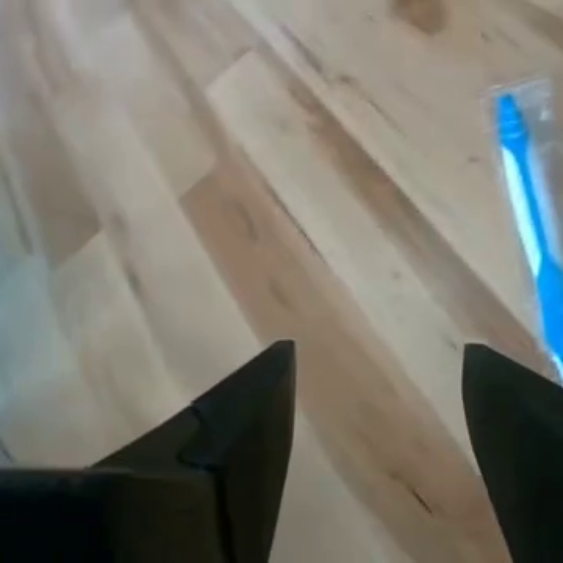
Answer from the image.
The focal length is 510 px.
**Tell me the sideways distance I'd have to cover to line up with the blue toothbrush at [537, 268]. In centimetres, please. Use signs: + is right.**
6.3

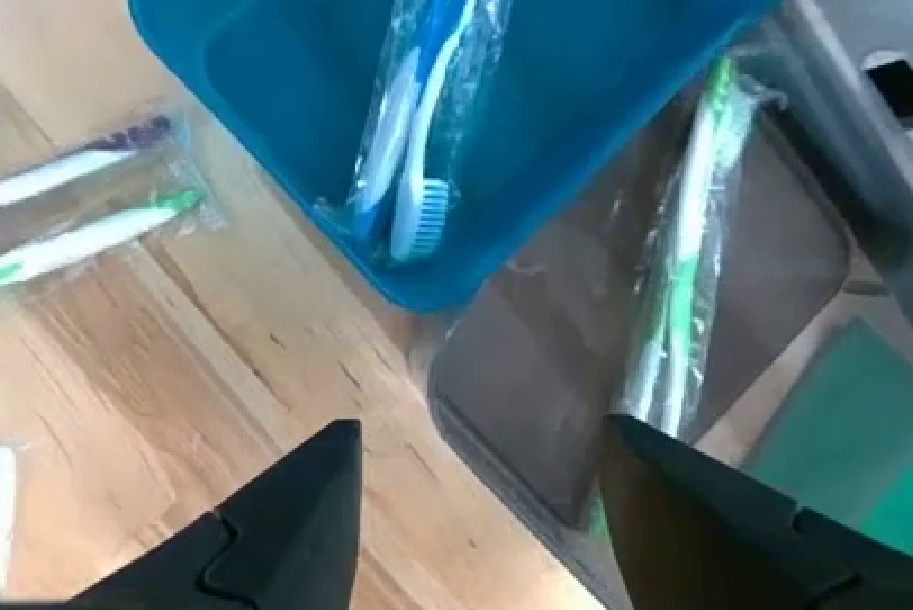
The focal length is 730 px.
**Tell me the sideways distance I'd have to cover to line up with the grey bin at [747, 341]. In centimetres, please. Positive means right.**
12.3

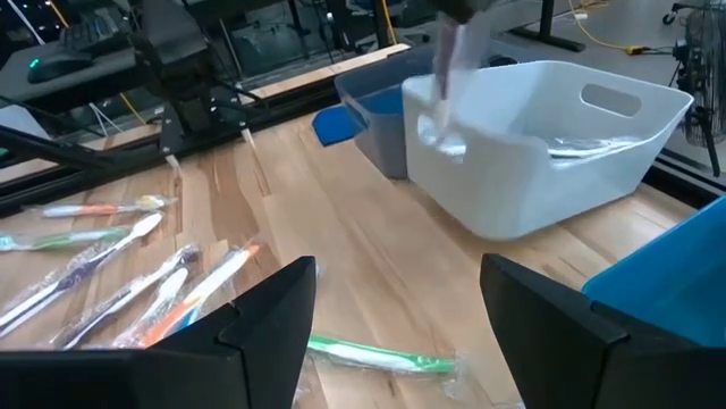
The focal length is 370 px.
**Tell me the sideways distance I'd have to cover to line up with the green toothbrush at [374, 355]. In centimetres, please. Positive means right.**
-0.8

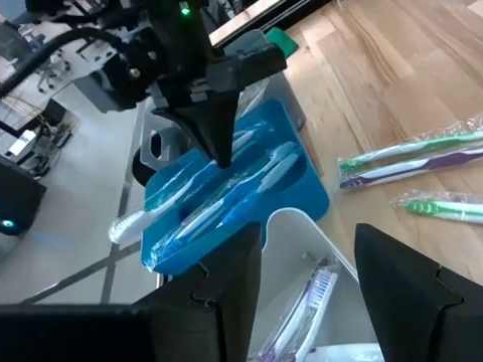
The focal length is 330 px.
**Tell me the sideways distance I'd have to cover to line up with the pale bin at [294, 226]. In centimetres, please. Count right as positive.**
-0.4

